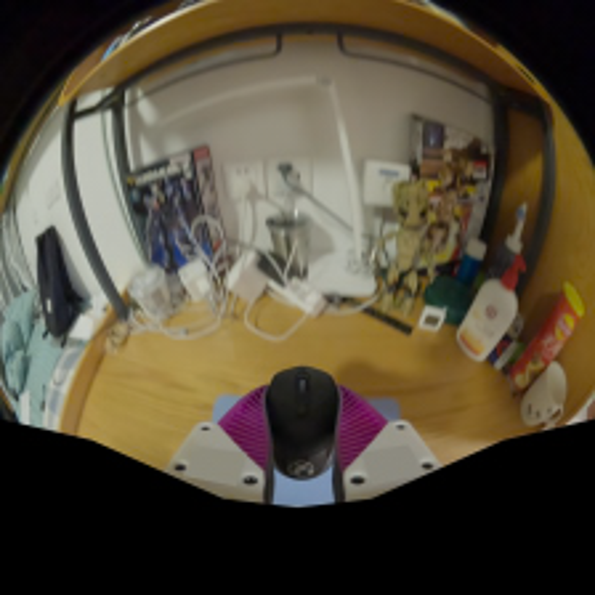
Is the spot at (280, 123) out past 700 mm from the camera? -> no
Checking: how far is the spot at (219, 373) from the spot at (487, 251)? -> about 627 mm
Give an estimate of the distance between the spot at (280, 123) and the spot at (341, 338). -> about 423 mm
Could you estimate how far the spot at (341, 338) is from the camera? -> about 383 mm
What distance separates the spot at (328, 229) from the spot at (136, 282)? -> about 439 mm
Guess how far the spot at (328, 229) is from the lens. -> about 510 mm
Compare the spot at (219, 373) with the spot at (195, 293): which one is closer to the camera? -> the spot at (219, 373)
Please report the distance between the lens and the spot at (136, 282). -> about 402 mm
